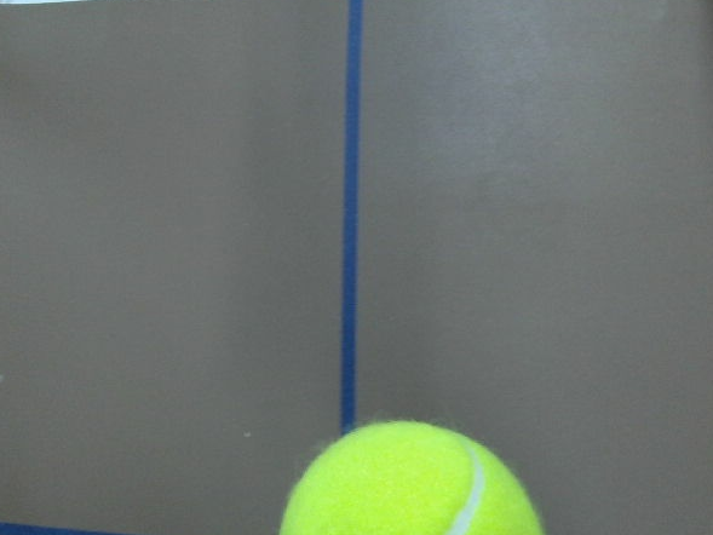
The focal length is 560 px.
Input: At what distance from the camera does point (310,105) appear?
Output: 403 mm
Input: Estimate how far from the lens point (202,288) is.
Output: 403 mm
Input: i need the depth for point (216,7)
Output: 420 mm
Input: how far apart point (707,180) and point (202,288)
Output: 346 mm
